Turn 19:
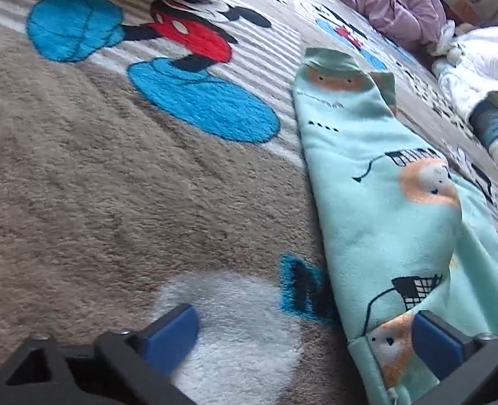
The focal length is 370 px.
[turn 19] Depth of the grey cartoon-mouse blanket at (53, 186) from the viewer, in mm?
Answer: 138
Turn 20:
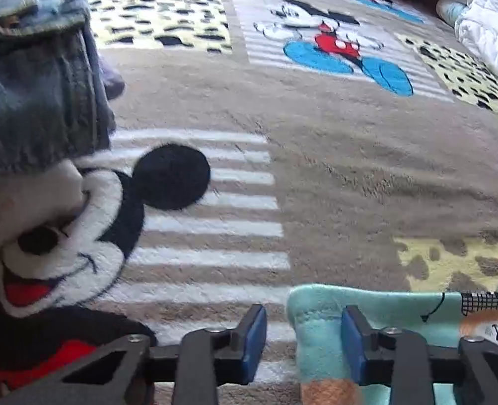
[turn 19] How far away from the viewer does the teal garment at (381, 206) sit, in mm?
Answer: 202
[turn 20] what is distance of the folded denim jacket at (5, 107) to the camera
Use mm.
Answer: 126
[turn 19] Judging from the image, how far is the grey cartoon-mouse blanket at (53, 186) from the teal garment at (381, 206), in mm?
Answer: 169
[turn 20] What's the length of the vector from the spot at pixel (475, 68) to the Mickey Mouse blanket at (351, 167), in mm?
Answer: 580
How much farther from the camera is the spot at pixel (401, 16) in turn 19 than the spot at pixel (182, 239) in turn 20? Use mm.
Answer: 949
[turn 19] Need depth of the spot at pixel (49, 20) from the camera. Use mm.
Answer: 207
